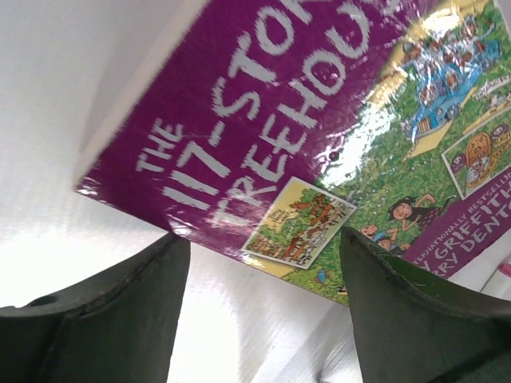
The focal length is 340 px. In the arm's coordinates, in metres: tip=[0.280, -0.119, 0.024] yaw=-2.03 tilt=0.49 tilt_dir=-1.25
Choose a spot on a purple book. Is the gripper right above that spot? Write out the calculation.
Purple book: at (326, 115)
Going straight down, the gripper lands at: (263, 233)
Error right in the image ≈ 0.019 m
Error up in the image ≈ 0.053 m
Image right, in the arm's axes = (cos(yaw), sin(yaw)) = (cos(-2.03), sin(-2.03)) = (-0.443, -0.896)
Image up, in the arm's axes = (-sin(yaw), cos(yaw)) = (0.896, -0.443)
Move = error right * image right + error up * image up = 0.019 * (-0.443, -0.896) + 0.053 * (0.896, -0.443) = (0.039, -0.041) m
New position = tip + move = (0.280, -0.119) + (0.039, -0.041) = (0.319, -0.160) m
Length of the move = sqrt(0.039^2 + (-0.041)^2) = 0.057 m
Lined up (within 0.02 m)? 0.057 >= 0.02, so no
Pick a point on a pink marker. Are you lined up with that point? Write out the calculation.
Pink marker: at (501, 279)
Going straight down, the gripper lands at: (263, 233)
Error right in the image ≈ 0.213 m
Error up in the image ≈ -0.115 m
Image right, in the arm's axes = (cos(yaw), sin(yaw)) = (cos(-2.03), sin(-2.03)) = (-0.443, -0.896)
Image up, in the arm's axes = (-sin(yaw), cos(yaw)) = (0.896, -0.443)
Move = error right * image right + error up * image up = 0.213 * (-0.443, -0.896) + (-0.115) * (0.896, -0.443) = (-0.197, -0.140) m
New position = tip + move = (0.280, -0.119) + (-0.197, -0.140) = (0.083, -0.259) m
Length of the move = sqrt((-0.197)^2 + (-0.140)^2) = 0.242 m
Lined up (within 0.02 m)? 0.242 >= 0.02, so no
